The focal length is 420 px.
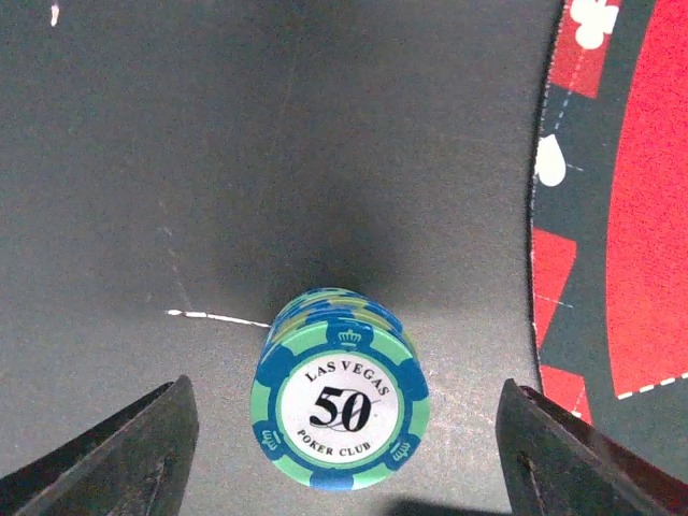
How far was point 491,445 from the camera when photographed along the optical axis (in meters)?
0.14

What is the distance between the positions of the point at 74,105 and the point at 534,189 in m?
0.14

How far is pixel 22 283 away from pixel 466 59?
15.2 cm

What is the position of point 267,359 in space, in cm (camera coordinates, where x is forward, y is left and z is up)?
(9.0, 1.7, -2.1)

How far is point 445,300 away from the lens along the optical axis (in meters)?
0.14

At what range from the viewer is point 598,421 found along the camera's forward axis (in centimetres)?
14.3

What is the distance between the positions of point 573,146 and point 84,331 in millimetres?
163

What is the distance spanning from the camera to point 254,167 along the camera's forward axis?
0.416ft

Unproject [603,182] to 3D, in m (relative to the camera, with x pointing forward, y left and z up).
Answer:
(0.131, -0.081, 0.025)

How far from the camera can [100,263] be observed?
12.9 centimetres

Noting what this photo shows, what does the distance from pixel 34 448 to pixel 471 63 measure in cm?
18.5

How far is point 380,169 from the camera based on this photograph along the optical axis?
12.9 centimetres

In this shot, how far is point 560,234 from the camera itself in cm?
13.3

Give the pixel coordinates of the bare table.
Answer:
[215, 161]

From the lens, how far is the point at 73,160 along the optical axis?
0.407 feet

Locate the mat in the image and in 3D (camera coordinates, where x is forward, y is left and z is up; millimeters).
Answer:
(645,215), at (133, -96, 14)
